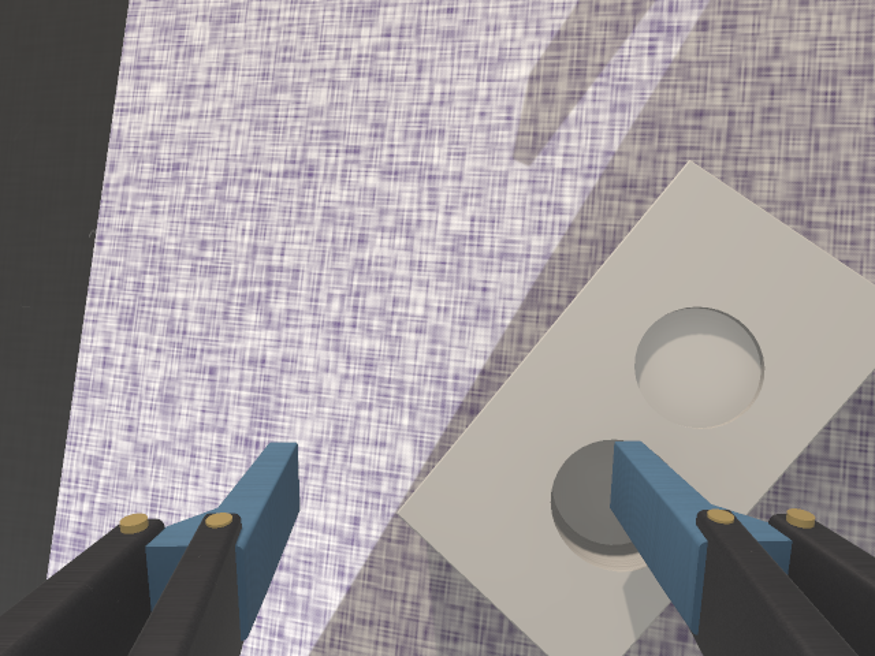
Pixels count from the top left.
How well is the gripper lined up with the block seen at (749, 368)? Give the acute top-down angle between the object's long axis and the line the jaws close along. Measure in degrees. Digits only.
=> 50
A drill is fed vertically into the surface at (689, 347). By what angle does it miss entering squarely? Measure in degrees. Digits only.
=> 0
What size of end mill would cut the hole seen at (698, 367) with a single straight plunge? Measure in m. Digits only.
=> 0.034
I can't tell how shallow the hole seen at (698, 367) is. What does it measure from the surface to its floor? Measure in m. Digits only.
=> 0.003
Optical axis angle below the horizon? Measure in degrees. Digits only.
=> 77
